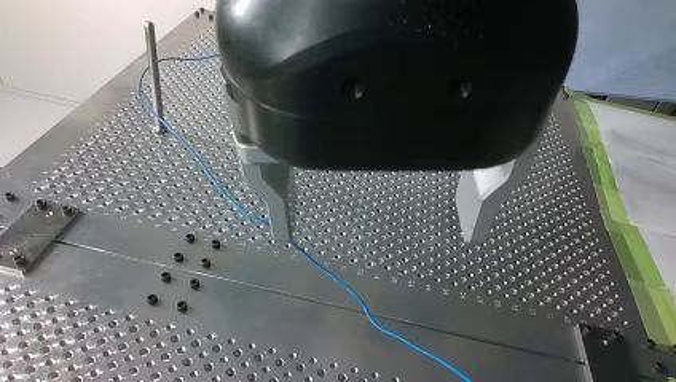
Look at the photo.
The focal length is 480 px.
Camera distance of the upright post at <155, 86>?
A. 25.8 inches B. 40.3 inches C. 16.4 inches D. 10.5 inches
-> A.
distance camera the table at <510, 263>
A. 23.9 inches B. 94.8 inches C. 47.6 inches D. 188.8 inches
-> A.
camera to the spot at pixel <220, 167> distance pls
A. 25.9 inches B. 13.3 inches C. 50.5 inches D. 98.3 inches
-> A.
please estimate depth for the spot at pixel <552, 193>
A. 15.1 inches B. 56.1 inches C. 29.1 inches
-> C.
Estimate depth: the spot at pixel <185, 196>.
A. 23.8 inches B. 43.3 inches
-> A.
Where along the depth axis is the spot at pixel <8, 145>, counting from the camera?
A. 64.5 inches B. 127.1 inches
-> A.
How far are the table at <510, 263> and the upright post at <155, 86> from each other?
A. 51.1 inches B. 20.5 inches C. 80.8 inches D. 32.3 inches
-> B.
